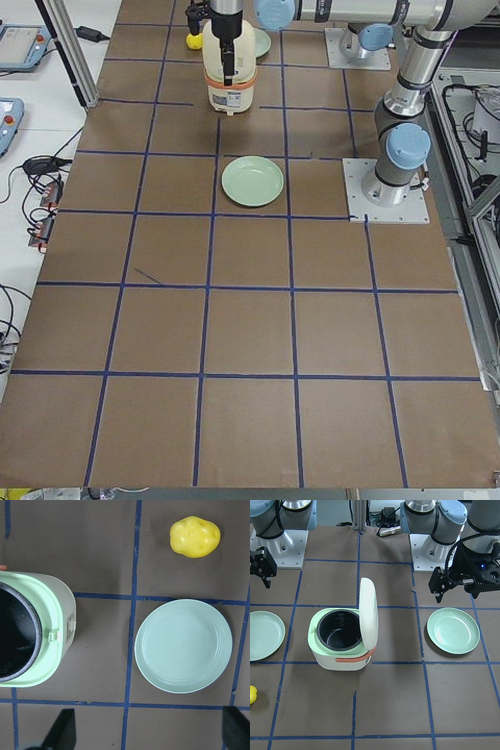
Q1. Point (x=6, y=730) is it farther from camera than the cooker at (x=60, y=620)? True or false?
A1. True

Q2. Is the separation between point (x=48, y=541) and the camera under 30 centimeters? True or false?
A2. False

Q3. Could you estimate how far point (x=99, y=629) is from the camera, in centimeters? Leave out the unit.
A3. 50

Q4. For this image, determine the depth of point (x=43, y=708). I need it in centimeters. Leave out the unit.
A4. 54

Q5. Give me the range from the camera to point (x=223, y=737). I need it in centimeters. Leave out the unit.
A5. 15

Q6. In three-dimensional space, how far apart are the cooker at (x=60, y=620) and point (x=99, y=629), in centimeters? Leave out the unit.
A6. 18

